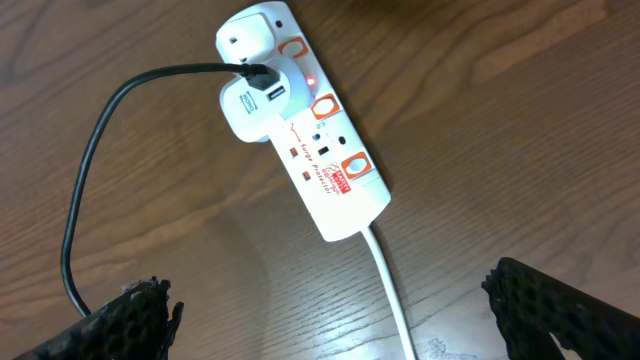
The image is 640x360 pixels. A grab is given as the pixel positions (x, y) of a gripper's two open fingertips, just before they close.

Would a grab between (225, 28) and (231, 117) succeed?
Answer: Yes

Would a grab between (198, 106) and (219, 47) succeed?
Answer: Yes

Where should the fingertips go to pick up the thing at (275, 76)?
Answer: [[176, 57], [200, 102]]

